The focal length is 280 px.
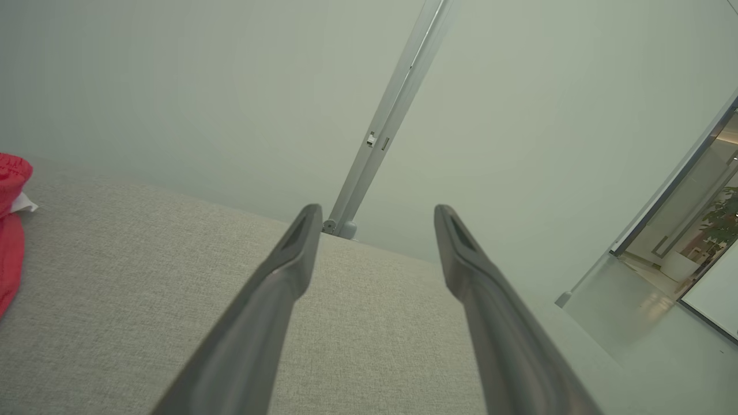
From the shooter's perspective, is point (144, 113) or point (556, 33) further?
point (556, 33)

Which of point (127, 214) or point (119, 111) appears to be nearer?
point (127, 214)

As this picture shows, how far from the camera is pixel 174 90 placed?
1.875 feet

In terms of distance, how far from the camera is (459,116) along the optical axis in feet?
2.345

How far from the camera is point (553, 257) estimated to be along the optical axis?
1.005 meters

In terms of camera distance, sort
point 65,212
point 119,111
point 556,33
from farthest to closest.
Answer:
point 556,33 > point 119,111 > point 65,212

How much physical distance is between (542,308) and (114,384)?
26.18 inches

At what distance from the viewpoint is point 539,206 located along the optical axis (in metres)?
0.890

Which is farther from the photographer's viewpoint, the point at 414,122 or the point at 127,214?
the point at 414,122

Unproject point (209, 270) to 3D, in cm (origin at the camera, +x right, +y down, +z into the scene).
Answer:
(-16.3, 7.5, 28.6)

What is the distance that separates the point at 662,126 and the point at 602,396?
888 millimetres

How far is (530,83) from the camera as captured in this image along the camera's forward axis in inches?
27.80

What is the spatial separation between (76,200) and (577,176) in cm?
112.2

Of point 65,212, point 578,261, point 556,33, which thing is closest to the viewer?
point 65,212

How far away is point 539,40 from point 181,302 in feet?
2.793

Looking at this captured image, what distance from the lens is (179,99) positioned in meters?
0.581

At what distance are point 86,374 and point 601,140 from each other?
1123 mm

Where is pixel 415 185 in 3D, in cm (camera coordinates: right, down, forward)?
(13.1, -3.4, 78.3)

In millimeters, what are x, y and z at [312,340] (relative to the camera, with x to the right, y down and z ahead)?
(-54, 135, 266)

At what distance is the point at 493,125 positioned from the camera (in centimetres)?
74.2

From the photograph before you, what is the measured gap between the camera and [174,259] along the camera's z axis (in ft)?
0.919

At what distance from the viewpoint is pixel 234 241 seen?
1.126 ft

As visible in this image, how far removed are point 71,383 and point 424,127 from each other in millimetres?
705
